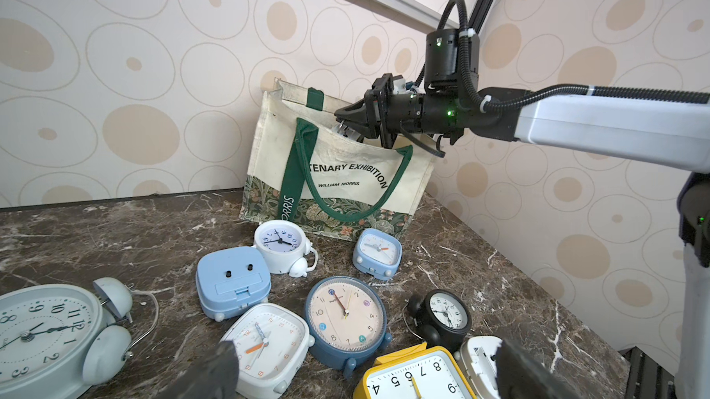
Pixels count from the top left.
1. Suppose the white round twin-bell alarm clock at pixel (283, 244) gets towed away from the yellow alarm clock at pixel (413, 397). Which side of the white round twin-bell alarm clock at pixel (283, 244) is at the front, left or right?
left
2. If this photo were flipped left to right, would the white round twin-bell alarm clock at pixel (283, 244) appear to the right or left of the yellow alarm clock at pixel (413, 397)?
right
